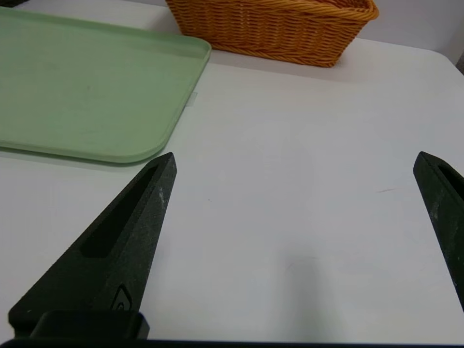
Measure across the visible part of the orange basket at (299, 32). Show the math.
Real size ≈ 23.9 cm
Edges: (182, 33), (358, 33)
Size in the image = 358 - 182 = 176 px
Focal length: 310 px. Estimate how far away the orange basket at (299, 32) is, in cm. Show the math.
Distance = focal length · real size / size in the image = 310 · 23.9 / 176 = 42.1 cm
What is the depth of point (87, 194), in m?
0.231
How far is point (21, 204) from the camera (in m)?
0.217
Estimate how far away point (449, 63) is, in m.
0.539
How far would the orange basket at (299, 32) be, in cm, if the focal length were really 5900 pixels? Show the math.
Distance = focal length · real size / size in the image = 5900 · 23.9 / 176 = 801.2 cm
